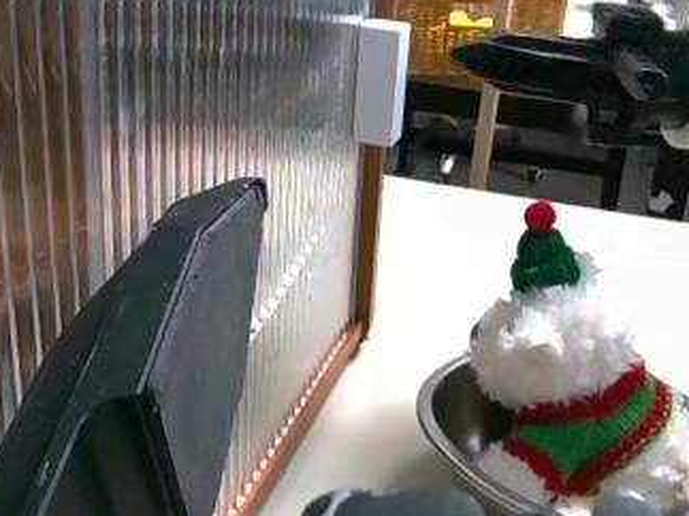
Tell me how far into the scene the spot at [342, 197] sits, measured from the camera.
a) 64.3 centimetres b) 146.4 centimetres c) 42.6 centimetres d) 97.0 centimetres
c
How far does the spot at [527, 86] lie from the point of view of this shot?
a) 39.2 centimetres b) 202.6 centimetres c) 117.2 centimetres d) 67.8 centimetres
a
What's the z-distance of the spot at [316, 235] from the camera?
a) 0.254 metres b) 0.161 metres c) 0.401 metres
c
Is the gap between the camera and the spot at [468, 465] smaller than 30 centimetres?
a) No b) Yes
a
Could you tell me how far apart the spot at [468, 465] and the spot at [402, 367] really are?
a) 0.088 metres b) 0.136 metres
b
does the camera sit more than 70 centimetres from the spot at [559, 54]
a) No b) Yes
a
